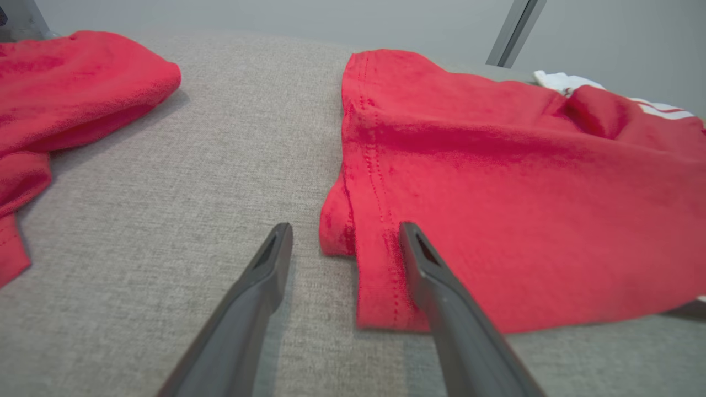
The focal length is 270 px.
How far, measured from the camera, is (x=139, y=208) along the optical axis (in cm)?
12.5

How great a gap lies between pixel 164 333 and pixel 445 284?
3.86 inches

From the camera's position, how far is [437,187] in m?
0.134

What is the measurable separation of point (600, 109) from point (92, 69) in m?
0.339

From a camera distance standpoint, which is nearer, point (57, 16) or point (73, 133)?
point (73, 133)

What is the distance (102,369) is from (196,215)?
0.210 feet

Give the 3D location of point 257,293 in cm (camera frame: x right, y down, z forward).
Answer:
(-2.5, 2.7, 7.3)

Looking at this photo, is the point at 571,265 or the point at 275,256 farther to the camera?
the point at 571,265

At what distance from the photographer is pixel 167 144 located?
15.4cm

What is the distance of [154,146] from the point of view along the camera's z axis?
5.96 inches

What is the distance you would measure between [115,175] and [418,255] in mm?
153

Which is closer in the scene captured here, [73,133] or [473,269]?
[473,269]

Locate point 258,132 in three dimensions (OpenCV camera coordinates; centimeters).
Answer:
(-5.8, -3.7, 16.9)

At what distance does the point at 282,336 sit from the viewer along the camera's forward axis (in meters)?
0.098

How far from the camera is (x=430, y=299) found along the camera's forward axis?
7.5 cm

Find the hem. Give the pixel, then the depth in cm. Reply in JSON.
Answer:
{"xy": [380, 259], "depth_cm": 10.5}

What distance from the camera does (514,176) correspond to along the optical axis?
0.140 meters

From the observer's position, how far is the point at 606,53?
0.561m
